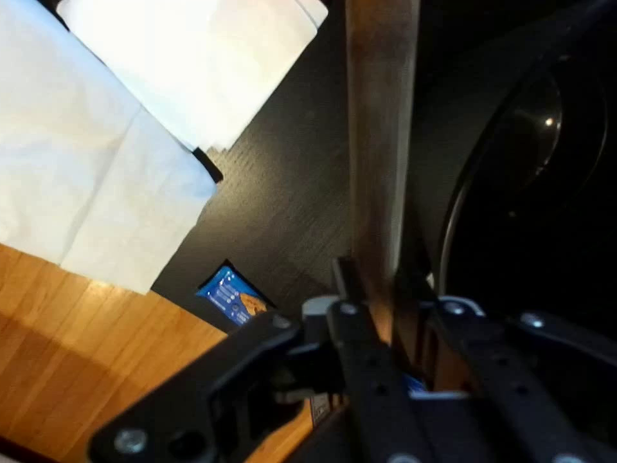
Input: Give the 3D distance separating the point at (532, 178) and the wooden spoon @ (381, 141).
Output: 16.6 in
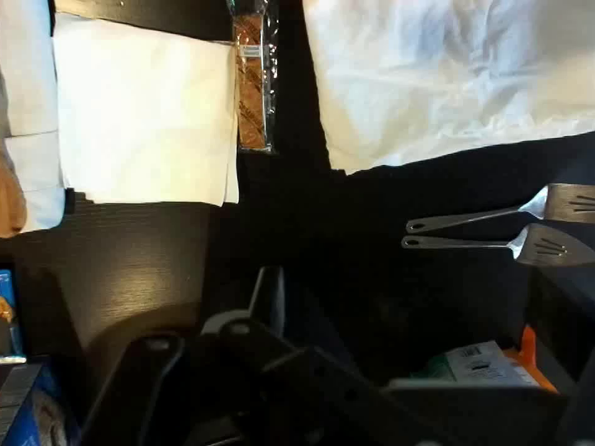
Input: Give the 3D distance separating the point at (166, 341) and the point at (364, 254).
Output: 19.0 in
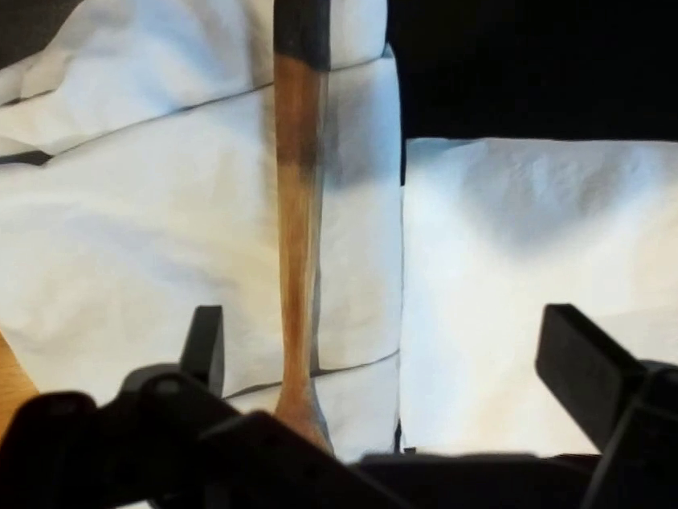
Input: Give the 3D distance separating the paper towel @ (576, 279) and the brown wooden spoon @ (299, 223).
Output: 5.5 in
